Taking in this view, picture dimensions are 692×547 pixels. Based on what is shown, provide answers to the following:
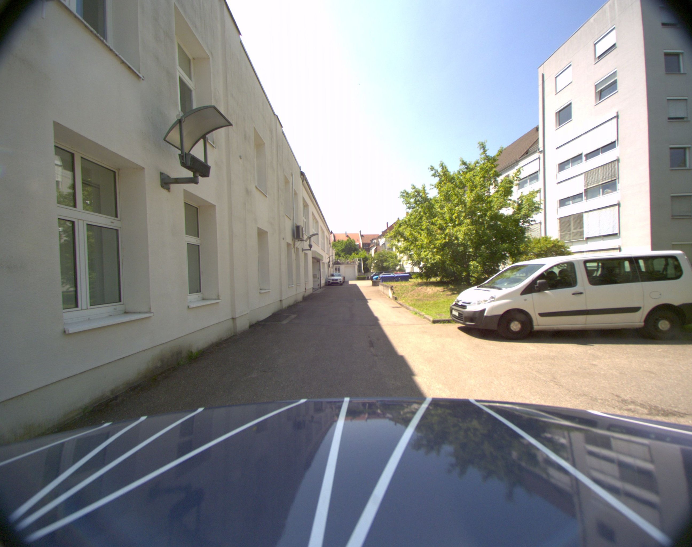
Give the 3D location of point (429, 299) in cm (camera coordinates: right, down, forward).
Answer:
(422, 118, 1255)

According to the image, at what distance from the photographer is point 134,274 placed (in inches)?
146

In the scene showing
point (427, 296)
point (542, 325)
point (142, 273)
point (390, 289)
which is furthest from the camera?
point (390, 289)

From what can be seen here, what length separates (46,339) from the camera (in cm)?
251

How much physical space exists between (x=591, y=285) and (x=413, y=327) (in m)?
4.53

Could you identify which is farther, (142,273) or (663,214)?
(663,214)

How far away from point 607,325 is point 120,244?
9.25 meters

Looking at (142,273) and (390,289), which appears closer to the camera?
(142,273)

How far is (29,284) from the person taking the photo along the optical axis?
7.91 ft

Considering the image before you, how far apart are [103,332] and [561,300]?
827cm

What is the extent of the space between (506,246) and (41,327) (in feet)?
48.0

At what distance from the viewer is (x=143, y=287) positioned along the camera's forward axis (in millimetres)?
3734

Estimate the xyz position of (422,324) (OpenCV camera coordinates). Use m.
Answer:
(2.45, 1.59, 7.95)

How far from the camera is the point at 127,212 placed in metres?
3.69

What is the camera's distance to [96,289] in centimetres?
375

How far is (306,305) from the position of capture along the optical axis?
13.7 meters

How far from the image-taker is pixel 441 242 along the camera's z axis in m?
14.3

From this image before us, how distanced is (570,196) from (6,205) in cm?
2872

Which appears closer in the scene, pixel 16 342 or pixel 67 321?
pixel 16 342

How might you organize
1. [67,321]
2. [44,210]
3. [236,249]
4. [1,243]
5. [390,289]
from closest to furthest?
[1,243] < [44,210] < [67,321] < [236,249] < [390,289]

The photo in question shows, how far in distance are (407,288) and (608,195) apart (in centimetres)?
1669

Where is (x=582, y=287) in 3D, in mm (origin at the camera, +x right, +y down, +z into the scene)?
(5117, 237, 5287)

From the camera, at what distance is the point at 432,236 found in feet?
42.3
